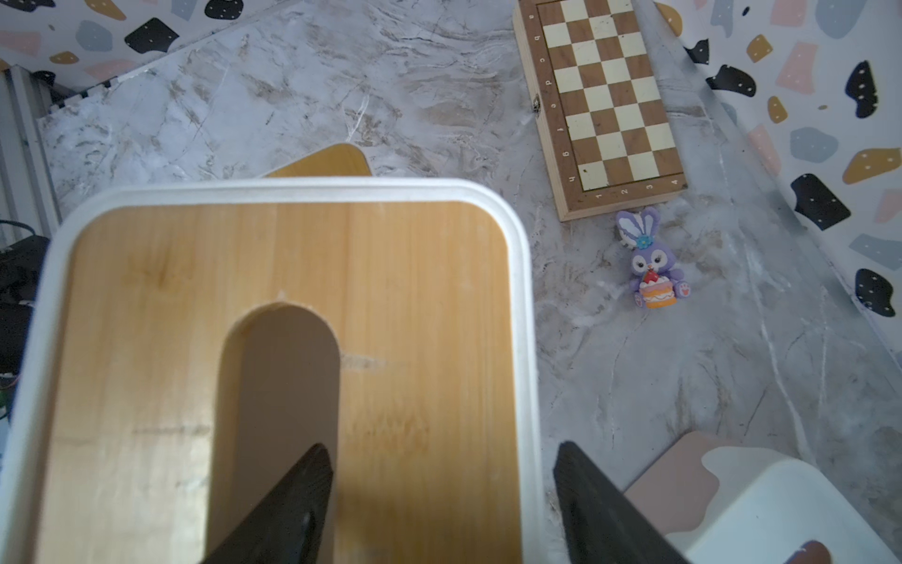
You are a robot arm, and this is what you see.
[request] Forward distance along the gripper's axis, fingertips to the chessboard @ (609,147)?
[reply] Approx. 27.6 cm.
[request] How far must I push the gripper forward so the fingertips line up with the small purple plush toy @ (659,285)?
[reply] It's 19.2 cm.
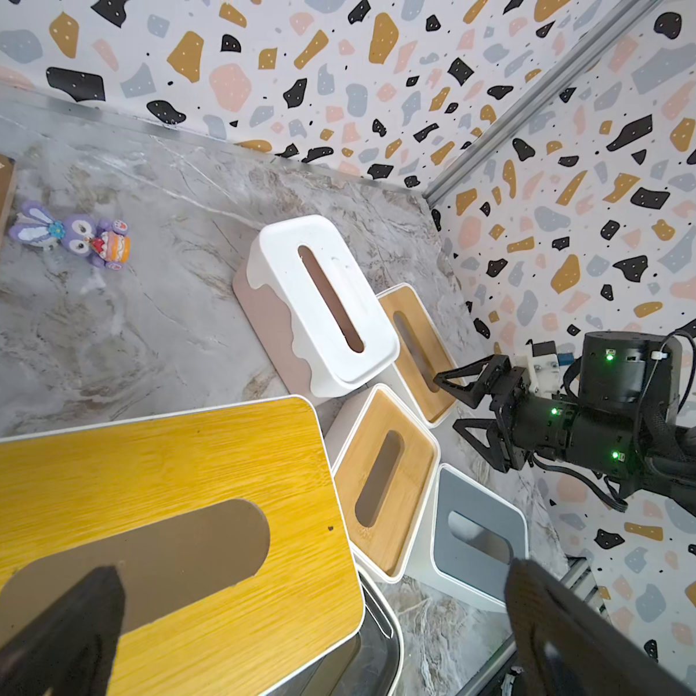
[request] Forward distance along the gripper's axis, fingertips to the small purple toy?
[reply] Approx. 31.2 cm.
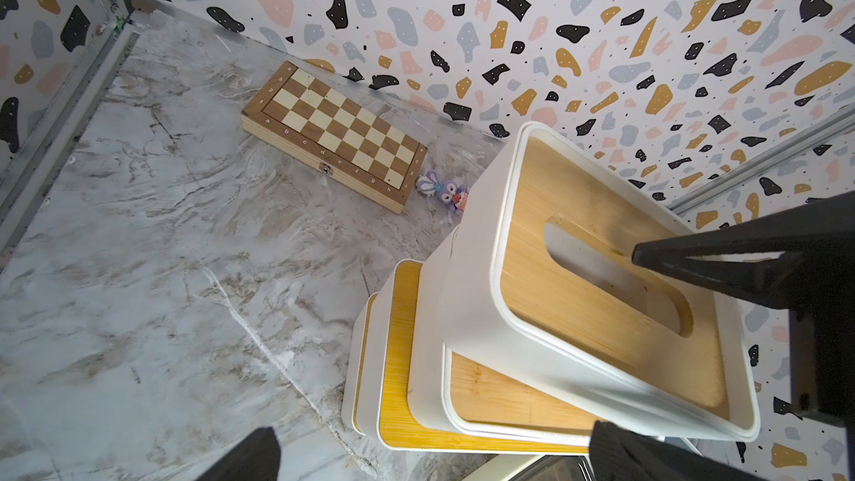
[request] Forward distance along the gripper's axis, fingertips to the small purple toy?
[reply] Approx. 44.6 cm.
